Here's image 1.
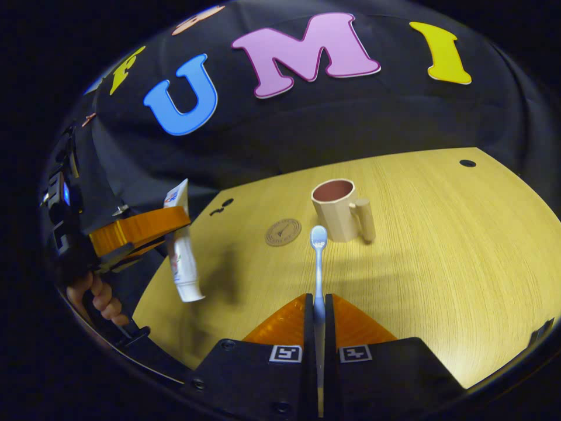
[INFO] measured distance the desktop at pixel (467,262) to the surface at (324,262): 24.0 centimetres
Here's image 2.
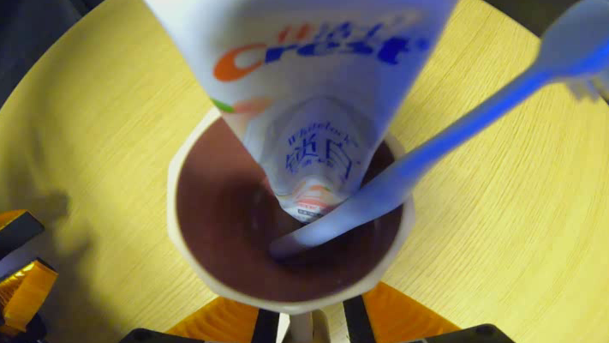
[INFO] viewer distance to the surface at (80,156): 21.1 centimetres
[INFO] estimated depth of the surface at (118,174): 20.0 centimetres
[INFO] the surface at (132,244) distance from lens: 18.5 centimetres
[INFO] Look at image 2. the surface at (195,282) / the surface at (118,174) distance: 12.2 centimetres
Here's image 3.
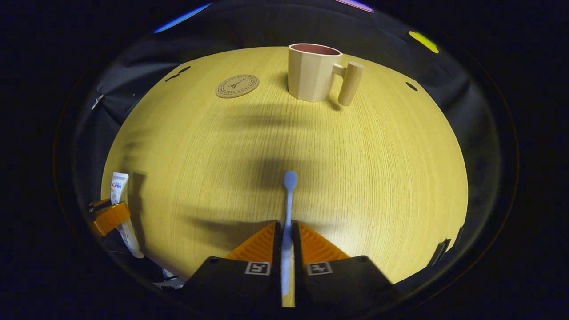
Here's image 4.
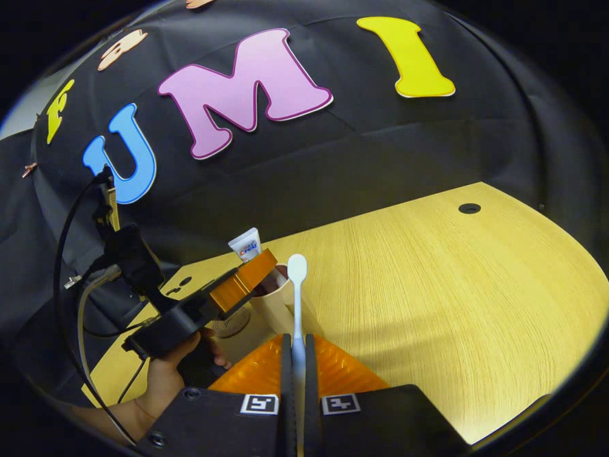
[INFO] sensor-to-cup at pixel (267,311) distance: 25.1 centimetres
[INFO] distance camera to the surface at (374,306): 27.5 centimetres
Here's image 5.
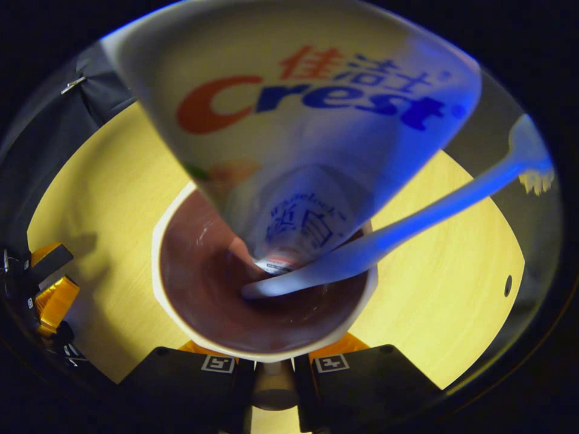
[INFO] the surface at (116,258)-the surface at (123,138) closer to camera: the surface at (116,258)
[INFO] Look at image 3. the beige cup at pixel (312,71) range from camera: 15.2 centimetres
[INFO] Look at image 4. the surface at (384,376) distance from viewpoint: 16.8 centimetres
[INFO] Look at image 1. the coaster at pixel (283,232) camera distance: 42.2 centimetres
